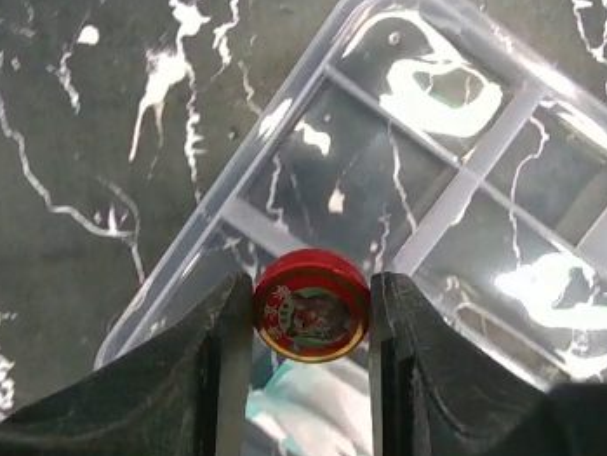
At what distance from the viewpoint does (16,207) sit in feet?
0.723

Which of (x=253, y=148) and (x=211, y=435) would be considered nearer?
(x=211, y=435)

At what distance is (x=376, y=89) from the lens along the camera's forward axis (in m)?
0.207

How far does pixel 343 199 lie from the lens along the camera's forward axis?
0.213m

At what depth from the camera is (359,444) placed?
0.747 feet

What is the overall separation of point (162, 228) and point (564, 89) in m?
0.132

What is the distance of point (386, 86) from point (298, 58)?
28 mm

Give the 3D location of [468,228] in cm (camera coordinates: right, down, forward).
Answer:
(5.2, 0.0, 21.3)

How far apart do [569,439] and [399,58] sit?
0.600ft

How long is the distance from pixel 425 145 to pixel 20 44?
5.00 inches

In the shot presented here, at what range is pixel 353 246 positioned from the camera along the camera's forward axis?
216mm

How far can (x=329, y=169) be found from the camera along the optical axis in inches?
8.35

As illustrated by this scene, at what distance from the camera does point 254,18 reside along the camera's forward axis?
205mm

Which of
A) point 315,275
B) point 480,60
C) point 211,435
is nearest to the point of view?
point 211,435

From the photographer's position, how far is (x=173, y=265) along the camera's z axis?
0.724ft

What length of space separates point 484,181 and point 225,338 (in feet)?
0.420

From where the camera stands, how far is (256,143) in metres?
0.212

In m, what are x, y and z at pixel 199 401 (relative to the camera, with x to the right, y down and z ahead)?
(-0.013, 0.021, 0.086)

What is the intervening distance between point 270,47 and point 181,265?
0.241 feet

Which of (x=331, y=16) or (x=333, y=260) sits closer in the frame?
(x=333, y=260)

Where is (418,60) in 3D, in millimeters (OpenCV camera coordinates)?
(35, -51, 204)

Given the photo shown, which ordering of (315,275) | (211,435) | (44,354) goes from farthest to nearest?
(44,354), (315,275), (211,435)

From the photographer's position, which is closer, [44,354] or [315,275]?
[315,275]
